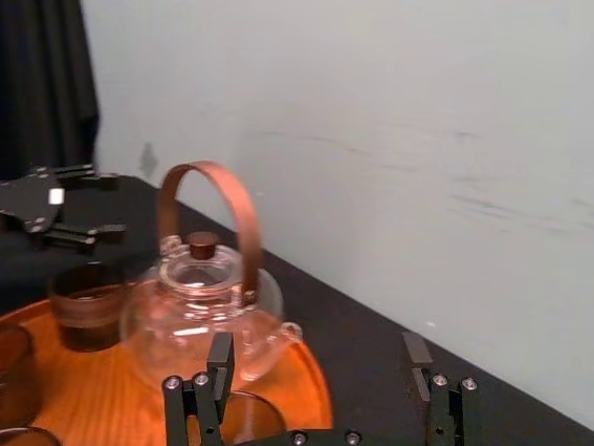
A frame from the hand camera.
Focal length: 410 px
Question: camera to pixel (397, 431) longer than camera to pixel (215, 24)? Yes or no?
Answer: no

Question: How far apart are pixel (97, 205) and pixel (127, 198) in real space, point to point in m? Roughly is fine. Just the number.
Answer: 0.06

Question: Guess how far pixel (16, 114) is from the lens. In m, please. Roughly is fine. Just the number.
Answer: 0.93

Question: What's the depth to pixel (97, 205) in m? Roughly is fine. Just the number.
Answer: 0.73

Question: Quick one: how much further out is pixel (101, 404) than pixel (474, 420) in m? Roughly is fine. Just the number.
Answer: 0.19

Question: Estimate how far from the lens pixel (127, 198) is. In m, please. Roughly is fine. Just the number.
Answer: 0.77

